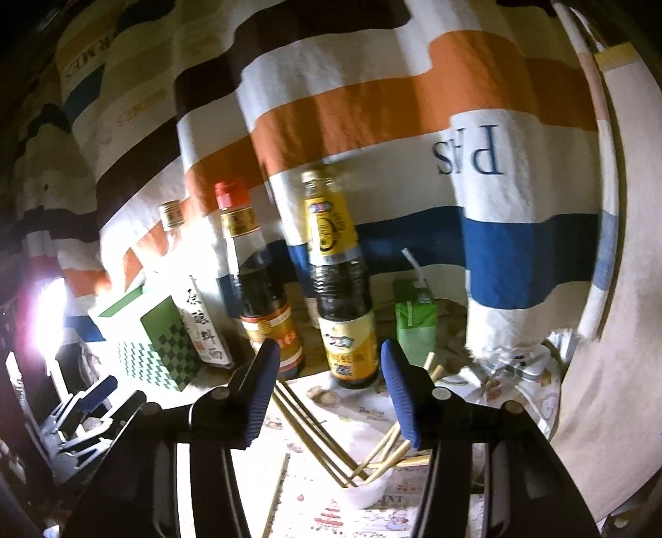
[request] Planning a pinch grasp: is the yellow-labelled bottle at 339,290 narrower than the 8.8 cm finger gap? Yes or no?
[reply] yes
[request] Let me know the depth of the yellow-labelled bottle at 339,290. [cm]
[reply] Estimated at 24.3 cm.
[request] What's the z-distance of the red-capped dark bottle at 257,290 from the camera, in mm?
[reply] I'd estimate 283 mm.
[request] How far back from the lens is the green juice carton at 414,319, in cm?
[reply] The green juice carton at 414,319 sits about 24.0 cm away.
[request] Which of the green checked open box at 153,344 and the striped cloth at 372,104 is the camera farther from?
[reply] That's the green checked open box.
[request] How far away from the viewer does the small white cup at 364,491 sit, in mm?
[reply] Around 200 mm.
